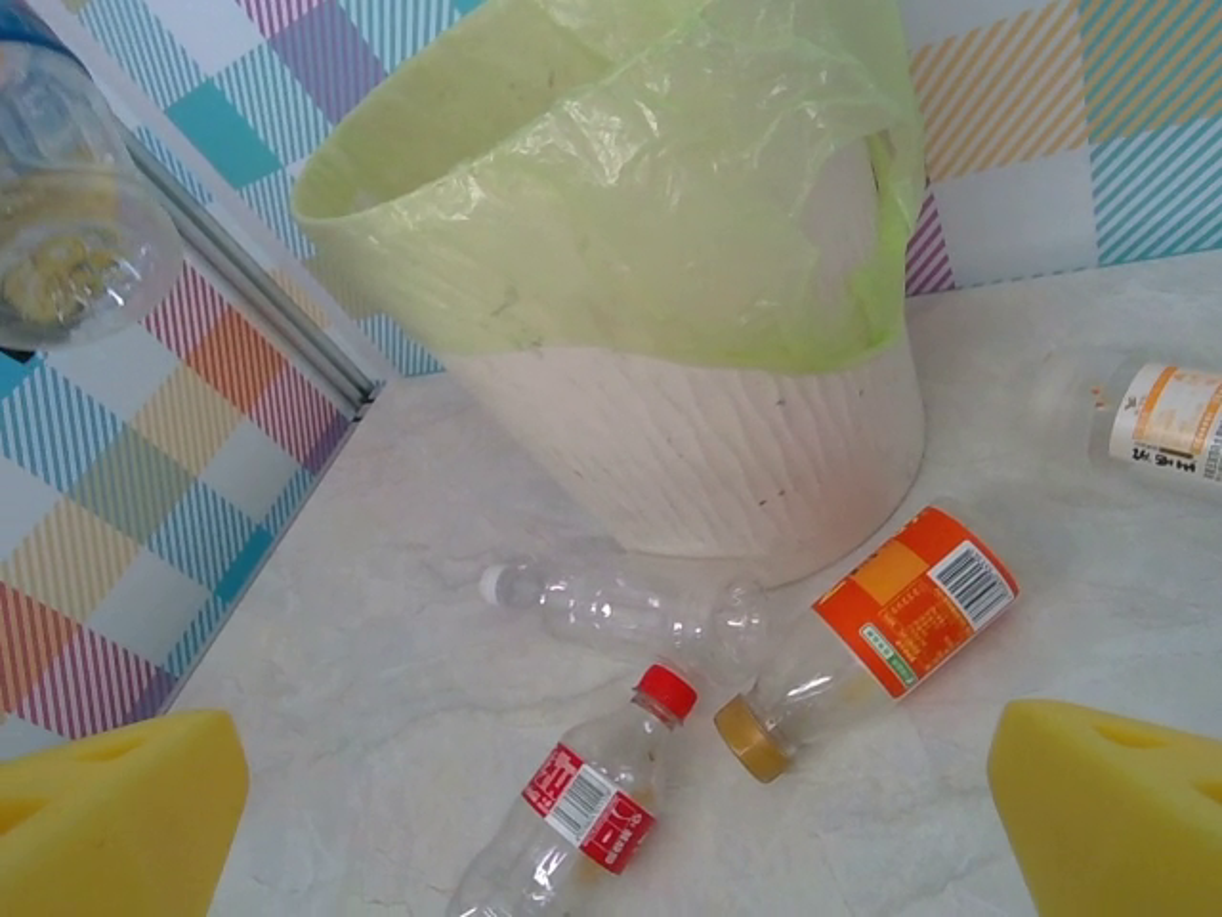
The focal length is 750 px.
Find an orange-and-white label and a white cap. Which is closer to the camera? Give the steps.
Orange-and-white label: at (930, 587), depth ≈ 33.2 cm
White cap: at (489, 577), depth ≈ 51.6 cm
Compare the depths: 33.2 < 51.6
Answer: orange-and-white label
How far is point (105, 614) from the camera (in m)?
0.711
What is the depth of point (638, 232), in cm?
25.4
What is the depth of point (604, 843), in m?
0.345
